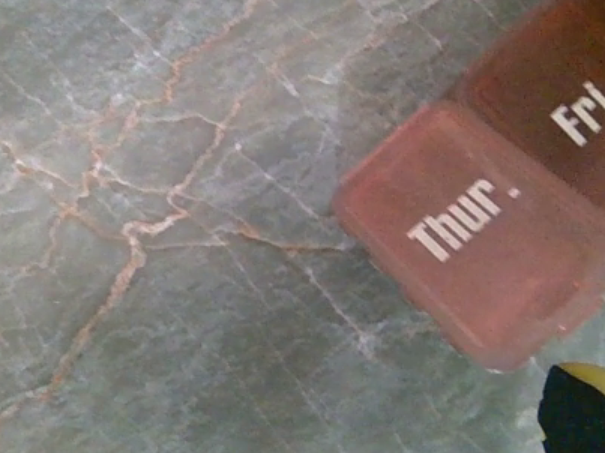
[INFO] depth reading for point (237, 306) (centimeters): 13
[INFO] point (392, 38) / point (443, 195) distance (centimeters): 4
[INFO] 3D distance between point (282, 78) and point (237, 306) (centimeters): 5
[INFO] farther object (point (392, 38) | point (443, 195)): point (392, 38)
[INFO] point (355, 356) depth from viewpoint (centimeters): 13
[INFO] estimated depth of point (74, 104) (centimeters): 12
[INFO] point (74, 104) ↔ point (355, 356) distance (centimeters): 8
